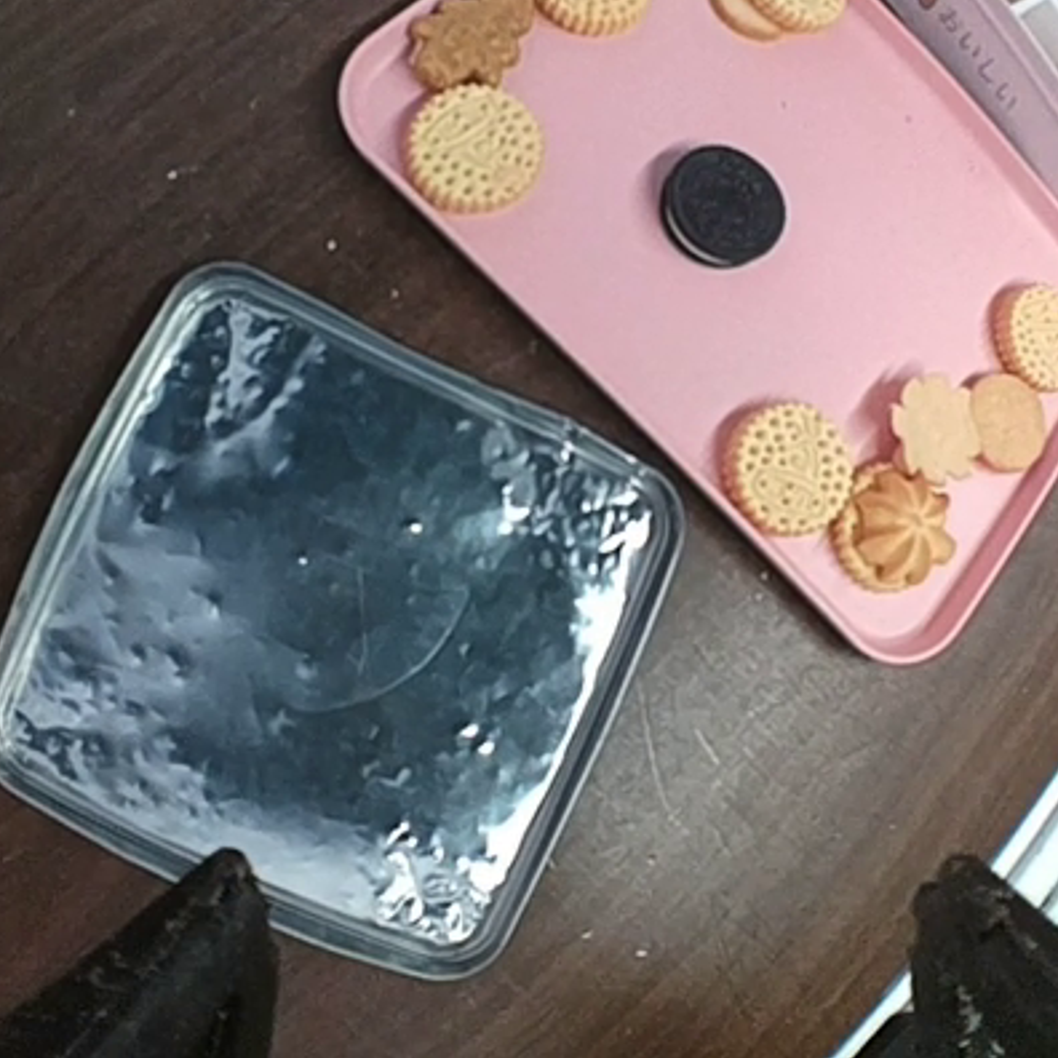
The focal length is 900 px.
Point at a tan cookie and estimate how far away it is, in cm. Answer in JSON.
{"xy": [474, 140], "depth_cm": 29.3}
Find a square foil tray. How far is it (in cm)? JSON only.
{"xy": [332, 618], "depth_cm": 27.2}
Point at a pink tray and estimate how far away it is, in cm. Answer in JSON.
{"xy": [920, 217], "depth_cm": 34.9}
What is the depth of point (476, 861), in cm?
27.1
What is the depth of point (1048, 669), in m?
0.342
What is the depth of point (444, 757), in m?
0.275
